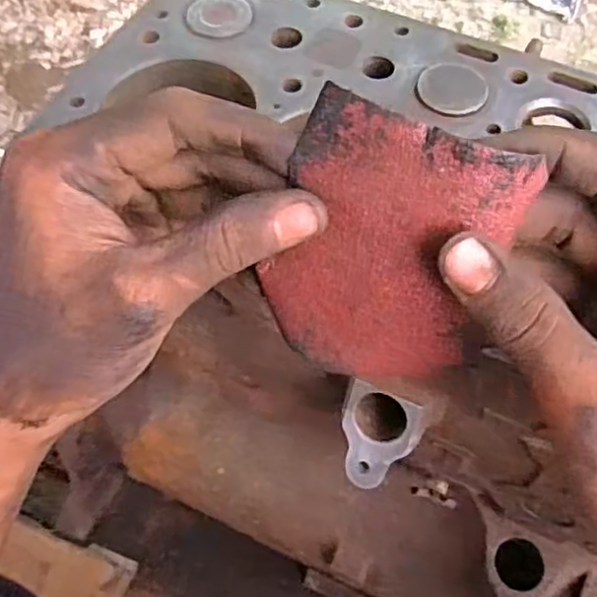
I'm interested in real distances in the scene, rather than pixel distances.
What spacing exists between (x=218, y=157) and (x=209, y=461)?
0.36 m

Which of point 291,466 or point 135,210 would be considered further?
point 291,466

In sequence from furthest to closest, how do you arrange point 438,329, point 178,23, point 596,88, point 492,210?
point 178,23, point 596,88, point 438,329, point 492,210

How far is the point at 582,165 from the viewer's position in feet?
0.61

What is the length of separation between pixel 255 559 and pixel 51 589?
184 mm

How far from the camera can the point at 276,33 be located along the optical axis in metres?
0.36

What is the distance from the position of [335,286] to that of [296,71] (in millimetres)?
171

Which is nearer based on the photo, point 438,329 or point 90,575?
point 438,329

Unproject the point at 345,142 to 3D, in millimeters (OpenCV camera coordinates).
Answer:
(14, -47, 194)

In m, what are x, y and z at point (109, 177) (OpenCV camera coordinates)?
(-0.057, -0.037, 0.208)

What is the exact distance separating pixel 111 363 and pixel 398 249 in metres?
0.09

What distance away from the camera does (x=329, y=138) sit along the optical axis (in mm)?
196

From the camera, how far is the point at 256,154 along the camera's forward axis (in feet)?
0.69

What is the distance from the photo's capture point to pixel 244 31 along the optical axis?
366mm

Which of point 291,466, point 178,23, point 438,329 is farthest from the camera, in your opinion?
point 291,466

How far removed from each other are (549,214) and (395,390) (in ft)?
0.48

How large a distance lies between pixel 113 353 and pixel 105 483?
437mm

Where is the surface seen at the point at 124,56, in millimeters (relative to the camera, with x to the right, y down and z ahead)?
(-92, -130, 359)

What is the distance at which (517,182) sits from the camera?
0.19 meters

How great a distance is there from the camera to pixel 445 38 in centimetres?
35.2

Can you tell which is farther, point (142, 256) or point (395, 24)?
point (395, 24)

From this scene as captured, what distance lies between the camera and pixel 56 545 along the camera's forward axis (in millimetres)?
600

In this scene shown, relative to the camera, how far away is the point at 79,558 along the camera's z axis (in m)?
0.60
